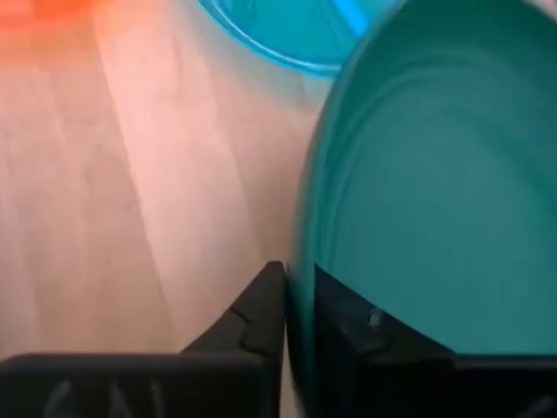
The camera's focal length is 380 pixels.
What's the range from the camera to the spot at pixel (296, 165), in m? Roughly is fine. Format: JSON

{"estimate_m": 0.19}

Please tell me whether the spot at pixel (286, 271) or the spot at pixel (110, 300) is farther from the camera. Format: JSON

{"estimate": "spot at pixel (110, 300)"}

How far away from the viewer does the spot at pixel (504, 95) sit, in m? Roughly is fine. Format: JSON

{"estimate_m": 0.16}

